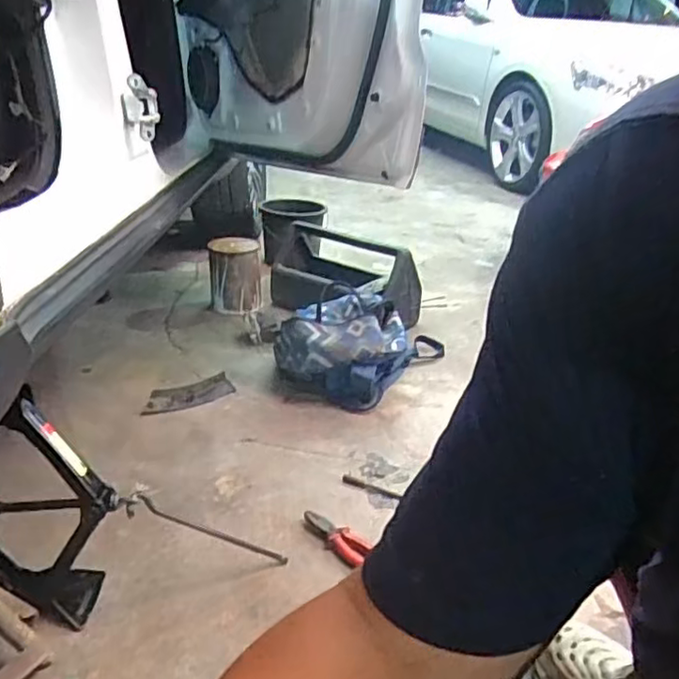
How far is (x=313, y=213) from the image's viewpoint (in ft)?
7.796

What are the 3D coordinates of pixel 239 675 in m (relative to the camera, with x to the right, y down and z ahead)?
(-0.052, 0.177, 0.334)

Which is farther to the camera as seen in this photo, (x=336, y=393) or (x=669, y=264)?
(x=336, y=393)

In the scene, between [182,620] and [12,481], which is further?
[12,481]

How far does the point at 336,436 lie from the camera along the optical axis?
1.384 m

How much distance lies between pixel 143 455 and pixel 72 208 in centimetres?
63.2

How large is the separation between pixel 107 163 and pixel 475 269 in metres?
1.413

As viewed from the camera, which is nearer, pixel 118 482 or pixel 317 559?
pixel 317 559

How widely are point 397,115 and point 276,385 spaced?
0.698 metres

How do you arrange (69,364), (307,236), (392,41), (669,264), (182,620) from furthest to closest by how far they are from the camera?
1. (307,236)
2. (69,364)
3. (392,41)
4. (182,620)
5. (669,264)

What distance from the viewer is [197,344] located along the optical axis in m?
1.802

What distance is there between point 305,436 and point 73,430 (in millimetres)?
482

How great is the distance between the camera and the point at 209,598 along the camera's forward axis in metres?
0.966

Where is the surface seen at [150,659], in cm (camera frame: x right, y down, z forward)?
(-25.6, 43.4, 86.5)

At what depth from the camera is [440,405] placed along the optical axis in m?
1.467

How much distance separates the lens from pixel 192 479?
4.058 ft

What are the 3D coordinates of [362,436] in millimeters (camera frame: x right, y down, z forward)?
(49, 210, 1378)

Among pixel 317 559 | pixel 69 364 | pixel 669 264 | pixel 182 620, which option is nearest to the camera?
pixel 669 264

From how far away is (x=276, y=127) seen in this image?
5.151 ft

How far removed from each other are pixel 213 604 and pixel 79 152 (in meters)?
0.950

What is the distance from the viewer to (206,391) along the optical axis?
151.3 centimetres

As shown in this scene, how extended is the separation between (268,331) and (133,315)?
1.422 ft

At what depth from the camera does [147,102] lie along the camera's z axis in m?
1.103
